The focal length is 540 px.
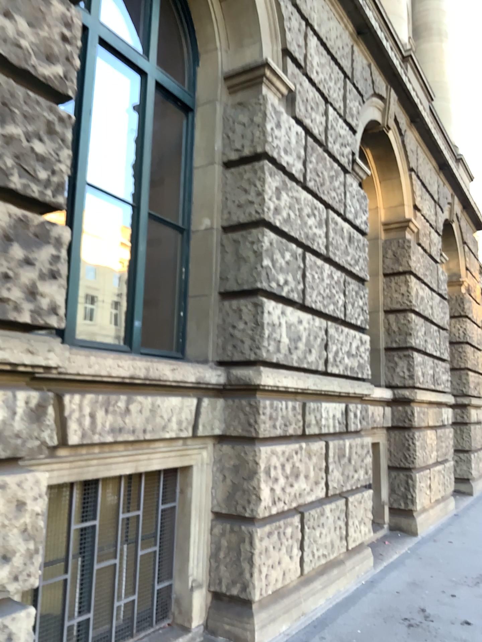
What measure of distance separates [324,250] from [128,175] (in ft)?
6.06

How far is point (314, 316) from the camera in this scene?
439 cm

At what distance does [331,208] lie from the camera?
4.91 metres

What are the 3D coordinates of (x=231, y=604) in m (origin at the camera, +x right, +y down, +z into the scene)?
(-0.06, 1.91, 3.54)

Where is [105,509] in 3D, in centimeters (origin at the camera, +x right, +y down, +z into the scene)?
(-78, 113, 312)

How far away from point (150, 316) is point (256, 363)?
813 mm

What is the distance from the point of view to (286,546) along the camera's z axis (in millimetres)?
3822

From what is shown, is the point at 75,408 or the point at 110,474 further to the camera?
the point at 110,474

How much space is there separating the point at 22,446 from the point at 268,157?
279 centimetres

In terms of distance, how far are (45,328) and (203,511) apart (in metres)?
1.99

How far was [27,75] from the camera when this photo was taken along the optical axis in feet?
7.18

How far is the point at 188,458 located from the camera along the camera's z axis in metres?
3.44

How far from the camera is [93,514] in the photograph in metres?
3.00

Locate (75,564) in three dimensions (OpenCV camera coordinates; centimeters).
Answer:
(-90, 137, 294)

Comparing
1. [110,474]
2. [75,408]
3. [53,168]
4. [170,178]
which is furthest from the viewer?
[170,178]

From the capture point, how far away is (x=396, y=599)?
4270mm

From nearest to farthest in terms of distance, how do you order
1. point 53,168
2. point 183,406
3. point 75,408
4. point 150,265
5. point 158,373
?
point 53,168, point 75,408, point 158,373, point 183,406, point 150,265

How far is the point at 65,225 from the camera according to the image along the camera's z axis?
2312 millimetres

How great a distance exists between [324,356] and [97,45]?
2.81 meters

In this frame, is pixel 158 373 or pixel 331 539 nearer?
pixel 158 373

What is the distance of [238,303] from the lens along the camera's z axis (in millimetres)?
3738

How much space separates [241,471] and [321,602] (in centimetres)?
142

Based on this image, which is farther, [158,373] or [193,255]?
[193,255]
